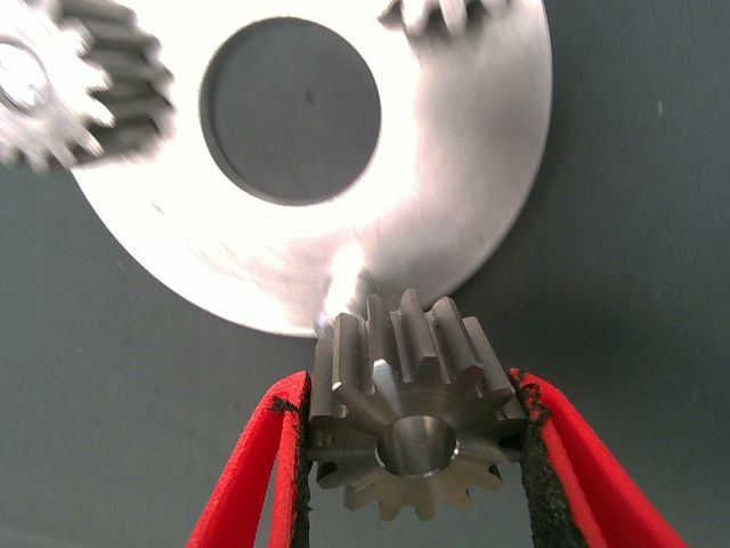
Q: What's the minimum gripper opening that fits around the smaller gear at (416, 410) in centimetres? Just the number.
A: 3.9
Q: Which one is farther, camera-wise: the round silver plate at (441, 188) or the smaller gear at (416, 410)?
A: round silver plate
